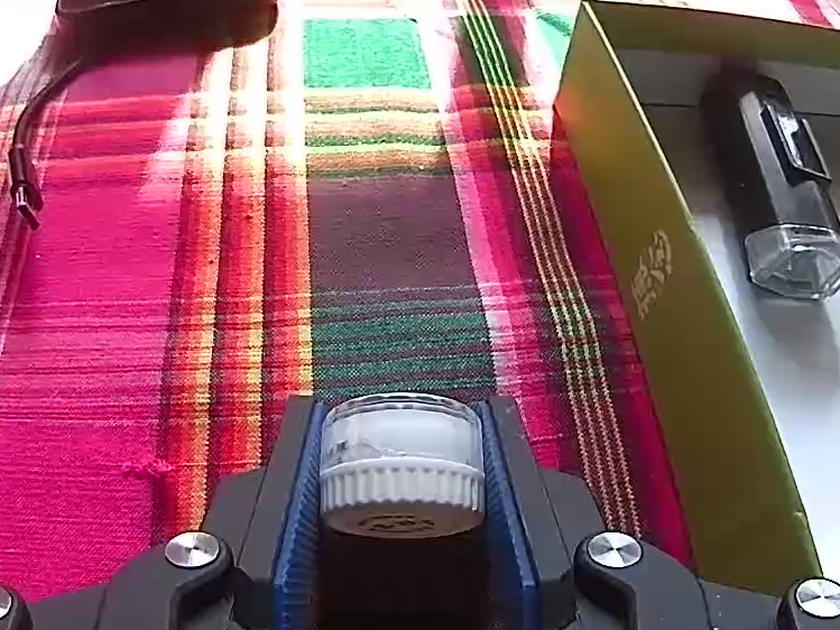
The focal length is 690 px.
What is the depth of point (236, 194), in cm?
16.5
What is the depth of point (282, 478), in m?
0.096
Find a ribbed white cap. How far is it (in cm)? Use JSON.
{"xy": [400, 465], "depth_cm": 10.2}
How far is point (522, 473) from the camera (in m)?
0.096
